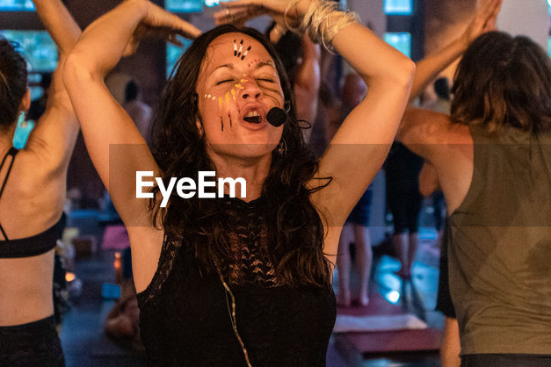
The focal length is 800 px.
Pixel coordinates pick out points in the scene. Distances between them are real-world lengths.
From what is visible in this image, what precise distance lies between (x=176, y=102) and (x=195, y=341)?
0.43m

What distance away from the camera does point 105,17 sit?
5.03 ft

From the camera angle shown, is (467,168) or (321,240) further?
(467,168)

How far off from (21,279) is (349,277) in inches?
183

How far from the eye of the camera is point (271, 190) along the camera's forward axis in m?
1.43

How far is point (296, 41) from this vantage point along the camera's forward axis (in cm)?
359

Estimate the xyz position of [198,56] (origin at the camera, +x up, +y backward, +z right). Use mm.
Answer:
(227, -1424, -138)

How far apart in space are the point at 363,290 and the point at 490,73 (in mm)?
4232

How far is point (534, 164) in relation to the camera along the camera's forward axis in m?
1.89

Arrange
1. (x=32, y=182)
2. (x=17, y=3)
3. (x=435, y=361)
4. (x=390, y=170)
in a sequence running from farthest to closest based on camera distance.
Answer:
(x=17, y=3) > (x=390, y=170) > (x=435, y=361) > (x=32, y=182)

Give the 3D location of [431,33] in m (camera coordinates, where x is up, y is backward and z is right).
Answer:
(2.42, -12.89, 2.53)

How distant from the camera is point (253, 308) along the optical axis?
131 centimetres

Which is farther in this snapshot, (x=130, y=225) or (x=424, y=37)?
(x=424, y=37)

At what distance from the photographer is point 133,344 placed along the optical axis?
5177 mm

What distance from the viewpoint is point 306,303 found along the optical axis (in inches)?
52.9

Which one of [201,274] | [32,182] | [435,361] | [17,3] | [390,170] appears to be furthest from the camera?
[17,3]

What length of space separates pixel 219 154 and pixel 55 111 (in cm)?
72

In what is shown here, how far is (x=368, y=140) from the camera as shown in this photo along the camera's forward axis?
1.45m

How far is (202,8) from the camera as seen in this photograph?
11758mm

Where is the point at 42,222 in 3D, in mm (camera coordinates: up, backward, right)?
(-95, -1936, -565)

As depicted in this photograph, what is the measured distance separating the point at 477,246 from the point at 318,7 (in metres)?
0.73

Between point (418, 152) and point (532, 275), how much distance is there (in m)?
0.44

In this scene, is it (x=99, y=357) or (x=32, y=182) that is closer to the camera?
(x=32, y=182)
